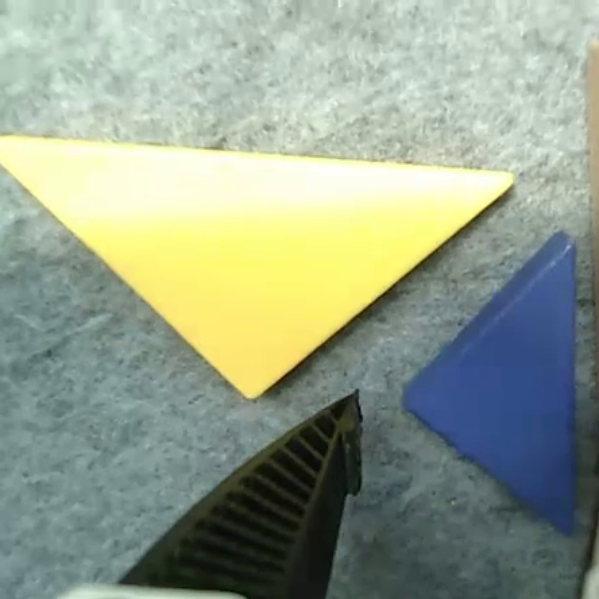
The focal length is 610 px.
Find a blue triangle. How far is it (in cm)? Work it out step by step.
Position in the image: (495, 394)
Opposite edges: (410, 383), (574, 383)
Apparent size = 574 − 410 = 164 px
True size ≈ 3.3 cm
Distance = focal length × true size / apparent size = 610 × 3.3 / 164 = 12.3 cm
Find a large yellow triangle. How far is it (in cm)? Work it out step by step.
Position in the image: (255, 250)
Opposite edges: (232, 382), (248, 153)
Apparent size = √((248 − 232)² + (382 − 153)²) = 230 px
True size ≈ 4.4 cm
Distance = focal length × true size / apparent size = 610 × 4.4 / 230 = 11.7 cm
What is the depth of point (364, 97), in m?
0.113
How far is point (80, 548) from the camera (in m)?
0.148
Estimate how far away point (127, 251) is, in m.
0.113
